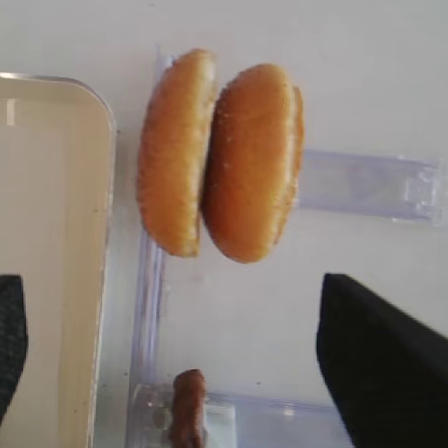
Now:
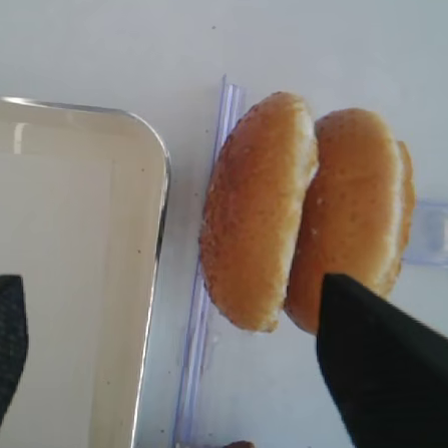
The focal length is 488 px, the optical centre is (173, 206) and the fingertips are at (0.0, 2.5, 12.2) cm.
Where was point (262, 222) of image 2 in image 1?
[171, 150]
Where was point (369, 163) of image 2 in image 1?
[266, 104]
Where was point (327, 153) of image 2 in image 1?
[236, 100]
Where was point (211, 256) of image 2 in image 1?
[140, 189]
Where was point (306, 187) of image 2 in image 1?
[207, 120]
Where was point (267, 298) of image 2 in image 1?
[181, 215]
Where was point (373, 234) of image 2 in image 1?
[270, 161]
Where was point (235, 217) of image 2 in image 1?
[153, 150]
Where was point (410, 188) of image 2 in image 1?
[300, 123]
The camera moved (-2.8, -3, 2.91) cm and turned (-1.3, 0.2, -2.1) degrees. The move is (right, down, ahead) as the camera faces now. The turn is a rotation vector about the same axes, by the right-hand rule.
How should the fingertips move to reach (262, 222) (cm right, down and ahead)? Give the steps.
Match in image 1: (171, 150)
Lens distortion: small
Without the rotation = (171, 150) rotated by (1.3, -0.2, 2.1) degrees = (172, 139)
Shift in x = 172 - 262 = -90 px
Pixels from centre = 172 - 173 = -1 px
Depth = (focal length * move right - pixels from centre * move ahead) / shift = (488 * (-2.8) - (-1) * 2.91) / (-90) = (-1366.4 - (-2.91)) / (-90) = -1363.49 / (-90) = 15.1 cm
Right of the camera = (x - centre x) * depth / focal length = (262 - 173) * 15.1 / 488 = 2.8 cm
Down from the camera = (y - centre y) * depth / focal length = (222 - 206) * 15.1 / 488 = 0.5 cm
From the fingertips = (right, down, depth) - fingertips = (2.8, 0.5, 15.1) - (0.0, 2.5, 12.2) = (2.8, -2.0, 2.9) cm
Is that point where the fingertips would close? no
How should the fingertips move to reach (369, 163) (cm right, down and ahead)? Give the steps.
Match in image 1: (266, 104)
Lens distortion: small
Without the rotation = (266, 104) rotated by (1.3, -0.2, 2.1) degrees = (269, 96)
Shift in x = 269 - 369 = -100 px
Pixels from centre = 269 - 173 = 96 px
Depth = (focal length * move right - pixels from centre * move ahead) / shift = (488 * (-2.8) - 96 * 2.91) / (-100) = (-1366.4 - 279.36) / (-100) = -1645.76 / (-100) = 16.5 cm
Right of the camera = (x - centre x) * depth / focal length = (369 - 173) * 16.5 / 488 = 6.6 cm
Down from the camera = (y - centre y) * depth / focal length = (163 - 206) * 16.5 / 488 = -1.5 cm
From the fingertips = (right, down, depth) - fingertips = (6.6, -1.5, 16.5) - (0.0, 2.5, 12.2) = (6.6, -4.0, 4.3) cm
Is that point where the fingertips would close? no
